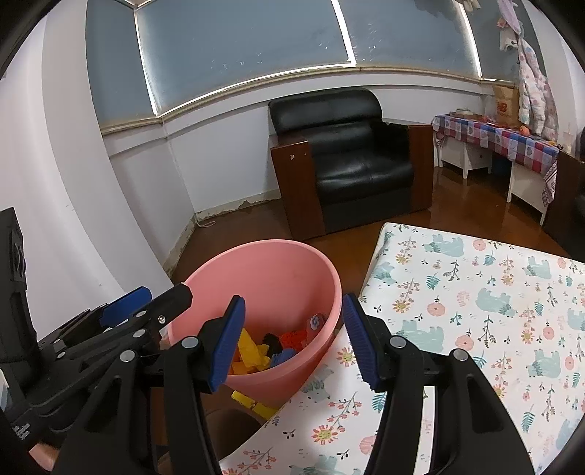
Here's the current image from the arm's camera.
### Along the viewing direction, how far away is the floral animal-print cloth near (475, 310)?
0.20 m

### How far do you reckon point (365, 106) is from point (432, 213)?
0.88 m

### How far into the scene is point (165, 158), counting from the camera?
1.45 m

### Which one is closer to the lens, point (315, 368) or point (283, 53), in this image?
point (315, 368)

